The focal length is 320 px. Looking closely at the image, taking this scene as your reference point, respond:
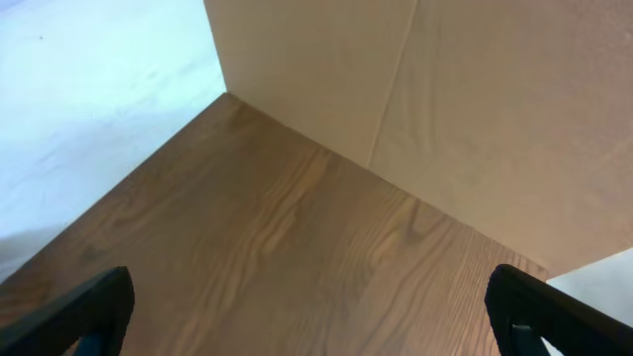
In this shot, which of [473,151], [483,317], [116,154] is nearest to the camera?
[473,151]

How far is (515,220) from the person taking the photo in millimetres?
555

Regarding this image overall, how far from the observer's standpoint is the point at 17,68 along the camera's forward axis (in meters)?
0.43

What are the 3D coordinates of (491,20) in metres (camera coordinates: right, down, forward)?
(0.199, -0.176, 0.357)

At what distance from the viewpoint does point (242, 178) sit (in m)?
0.69

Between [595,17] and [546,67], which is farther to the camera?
[546,67]

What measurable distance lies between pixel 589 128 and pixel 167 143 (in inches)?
29.52

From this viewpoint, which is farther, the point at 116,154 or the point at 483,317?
the point at 116,154

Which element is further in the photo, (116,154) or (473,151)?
(116,154)

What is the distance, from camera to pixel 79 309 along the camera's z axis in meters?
0.07

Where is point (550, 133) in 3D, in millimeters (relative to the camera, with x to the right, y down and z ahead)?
(305, -55, 410)

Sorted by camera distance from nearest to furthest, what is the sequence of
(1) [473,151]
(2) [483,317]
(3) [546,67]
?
(3) [546,67]
(1) [473,151]
(2) [483,317]

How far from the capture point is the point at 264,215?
64.3 cm

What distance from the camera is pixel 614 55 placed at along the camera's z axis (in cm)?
31.7

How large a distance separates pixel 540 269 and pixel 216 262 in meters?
0.61

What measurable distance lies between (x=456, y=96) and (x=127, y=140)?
23.96 inches

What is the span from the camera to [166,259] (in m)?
0.59

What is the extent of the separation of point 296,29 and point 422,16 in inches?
8.71

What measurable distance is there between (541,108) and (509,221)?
0.24 meters

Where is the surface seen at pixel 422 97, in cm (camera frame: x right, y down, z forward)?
(16.5, -12.0, 48.5)

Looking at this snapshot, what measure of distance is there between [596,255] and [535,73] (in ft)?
1.11

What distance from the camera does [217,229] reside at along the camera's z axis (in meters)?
0.62

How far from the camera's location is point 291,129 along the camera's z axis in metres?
0.76
